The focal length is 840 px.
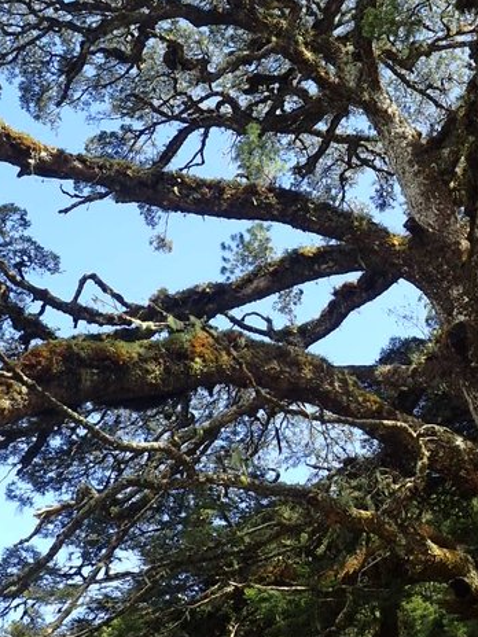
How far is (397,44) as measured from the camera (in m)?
9.57

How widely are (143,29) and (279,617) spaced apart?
21.0 feet

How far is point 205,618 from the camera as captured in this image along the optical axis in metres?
6.72

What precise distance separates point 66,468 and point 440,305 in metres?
3.64

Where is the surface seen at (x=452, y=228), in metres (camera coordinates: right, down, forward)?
(1.96, -0.82, 7.47)

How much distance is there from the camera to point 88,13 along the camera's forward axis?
9.72 metres

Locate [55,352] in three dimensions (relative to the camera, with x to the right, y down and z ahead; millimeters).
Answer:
(-1360, 257, 6562)

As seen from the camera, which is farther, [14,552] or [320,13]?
[320,13]

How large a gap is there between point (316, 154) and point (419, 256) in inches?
131

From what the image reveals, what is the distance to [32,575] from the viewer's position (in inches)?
202

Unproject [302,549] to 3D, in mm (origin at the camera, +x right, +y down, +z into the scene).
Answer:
(530, 1883, 6780)

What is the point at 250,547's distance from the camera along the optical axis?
20.8ft

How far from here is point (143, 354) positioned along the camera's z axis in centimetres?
667

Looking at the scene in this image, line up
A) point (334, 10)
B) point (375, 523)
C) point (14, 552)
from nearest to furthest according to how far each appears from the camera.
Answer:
point (375, 523)
point (14, 552)
point (334, 10)

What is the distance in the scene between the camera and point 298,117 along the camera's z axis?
9734 mm

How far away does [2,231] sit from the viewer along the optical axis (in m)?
8.30

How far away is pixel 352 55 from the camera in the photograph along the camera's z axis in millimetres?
9228

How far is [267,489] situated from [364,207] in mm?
7825

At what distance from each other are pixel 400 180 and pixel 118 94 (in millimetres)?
3968

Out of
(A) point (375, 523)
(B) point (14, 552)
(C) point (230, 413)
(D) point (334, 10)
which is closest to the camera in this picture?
(A) point (375, 523)

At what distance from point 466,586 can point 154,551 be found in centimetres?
280

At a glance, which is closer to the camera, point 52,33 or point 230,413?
point 230,413

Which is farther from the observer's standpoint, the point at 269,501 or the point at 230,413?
the point at 269,501
